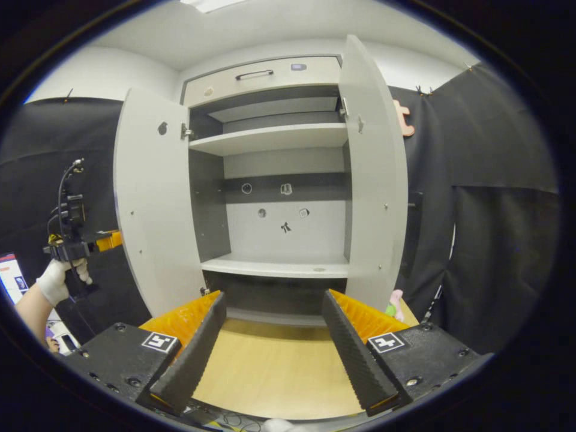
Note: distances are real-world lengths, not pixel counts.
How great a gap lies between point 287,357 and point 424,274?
0.933 feet

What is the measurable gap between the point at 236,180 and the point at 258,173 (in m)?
0.03

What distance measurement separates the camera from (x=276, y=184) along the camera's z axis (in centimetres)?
23.0

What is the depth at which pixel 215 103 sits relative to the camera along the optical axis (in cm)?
13.9

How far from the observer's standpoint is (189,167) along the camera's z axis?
0.516 feet

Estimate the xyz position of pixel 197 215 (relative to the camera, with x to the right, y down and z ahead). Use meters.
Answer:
(-0.090, -0.001, 0.177)

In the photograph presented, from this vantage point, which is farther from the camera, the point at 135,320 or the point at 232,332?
the point at 135,320

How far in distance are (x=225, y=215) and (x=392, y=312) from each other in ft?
0.84

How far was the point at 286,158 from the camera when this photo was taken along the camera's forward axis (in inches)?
8.72

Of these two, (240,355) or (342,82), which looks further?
(240,355)

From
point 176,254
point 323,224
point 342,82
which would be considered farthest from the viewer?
point 323,224

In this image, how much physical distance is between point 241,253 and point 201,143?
6.62 inches

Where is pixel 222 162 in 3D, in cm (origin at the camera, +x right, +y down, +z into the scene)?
(-8.4, -7.9, 23.0)

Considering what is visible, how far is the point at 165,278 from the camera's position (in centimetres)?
12.4

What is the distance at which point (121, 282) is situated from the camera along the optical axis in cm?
27.9

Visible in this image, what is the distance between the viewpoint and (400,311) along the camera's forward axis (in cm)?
18.3

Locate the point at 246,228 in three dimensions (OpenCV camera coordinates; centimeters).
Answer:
(-5.4, 1.8, 24.7)

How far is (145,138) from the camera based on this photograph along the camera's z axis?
9.8 centimetres

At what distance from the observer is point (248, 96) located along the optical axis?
5.31 inches

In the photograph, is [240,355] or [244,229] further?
[244,229]

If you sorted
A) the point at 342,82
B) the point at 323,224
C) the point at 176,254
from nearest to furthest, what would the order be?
the point at 342,82
the point at 176,254
the point at 323,224

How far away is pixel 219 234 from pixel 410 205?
288 mm

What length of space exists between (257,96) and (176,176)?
107 mm
